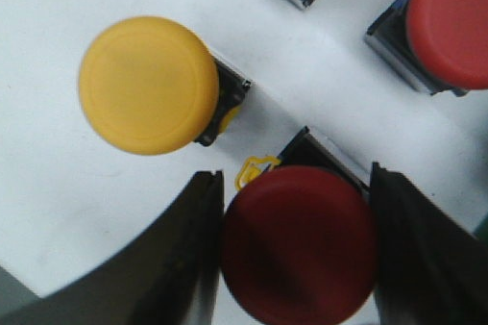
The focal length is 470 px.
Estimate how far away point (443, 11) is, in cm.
12.6
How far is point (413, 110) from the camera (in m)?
0.202
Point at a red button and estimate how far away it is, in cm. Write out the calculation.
Location: (300, 257)
Opposite edges: (222, 249), (376, 249)
Span in pixels = 376 − 222 = 154 px
Real span ≈ 3.6 cm
Depth = focal length × real span / span in pixels = 470 × 3.6 / 154 = 11.0 cm
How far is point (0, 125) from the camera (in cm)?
20.4
